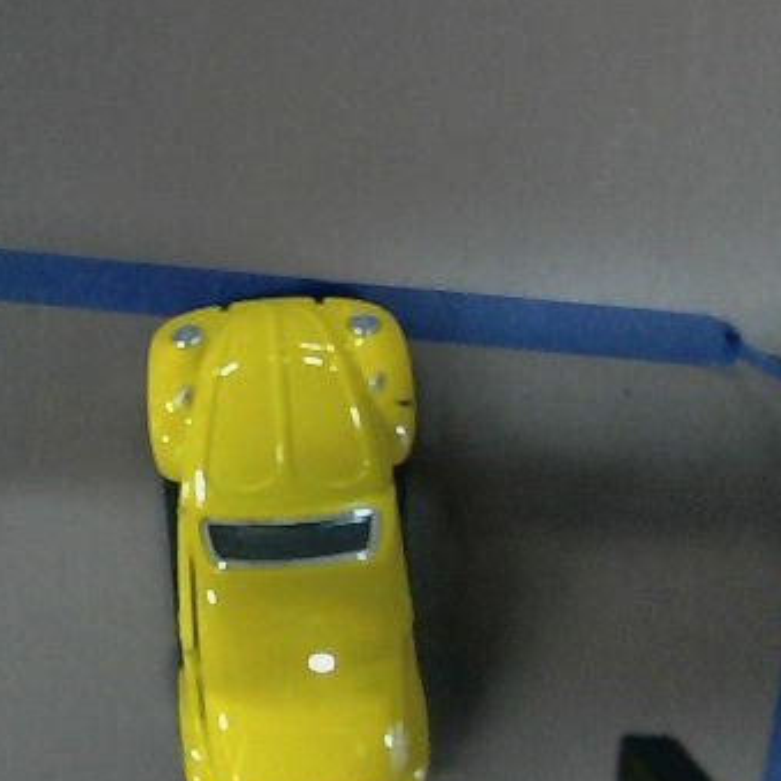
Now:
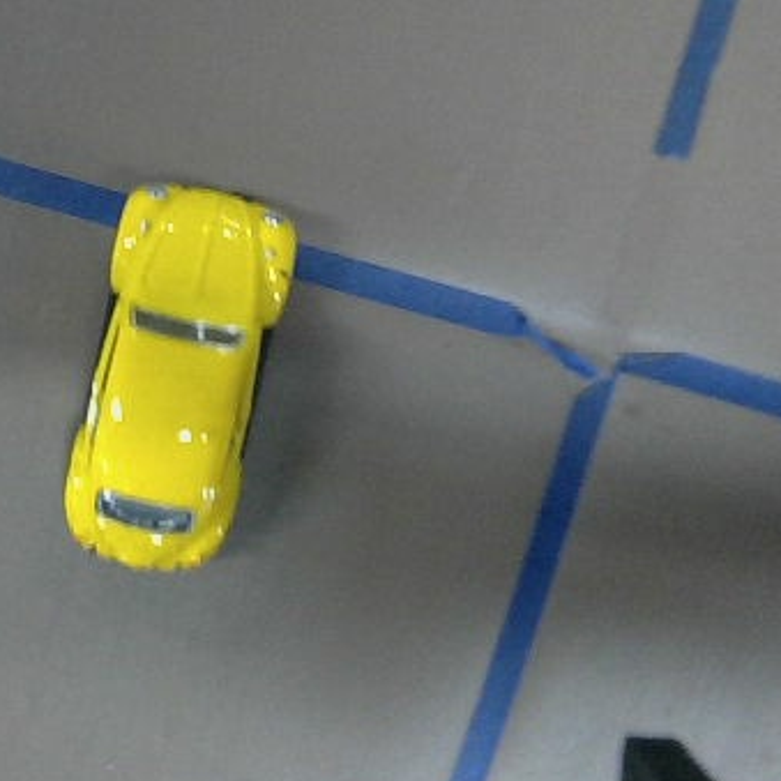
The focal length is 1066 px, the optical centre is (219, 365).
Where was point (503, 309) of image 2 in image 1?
[701, 328]
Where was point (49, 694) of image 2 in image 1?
out of view
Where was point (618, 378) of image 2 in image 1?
out of view
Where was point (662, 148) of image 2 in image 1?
out of view
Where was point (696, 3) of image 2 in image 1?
out of view
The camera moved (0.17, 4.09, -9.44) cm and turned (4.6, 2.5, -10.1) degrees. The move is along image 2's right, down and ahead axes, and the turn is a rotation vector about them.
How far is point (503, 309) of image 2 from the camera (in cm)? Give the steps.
Same point in image 1: (701, 328)
Lens distortion: small
Without the rotation = (701, 328) rotated by (-4.6, -2.5, 10.1) degrees = (639, 493)
Disparity in y = 493 − 309 = 184 px
Pixels from centre = 493 − 365 = 128 px
Depth = (focal length × move down − pixels from centre × move ahead) / disparity = (1066 × 4.09 − 128 × (-9.44)) / 184 = (4359.94 − (-1208.32)) / 184 = 5568.26 / 184 = 30.3 cm
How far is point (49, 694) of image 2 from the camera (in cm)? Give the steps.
Same point in image 1: out of view, so can't triangulate
Depth by eye ≈ 31.3 cm
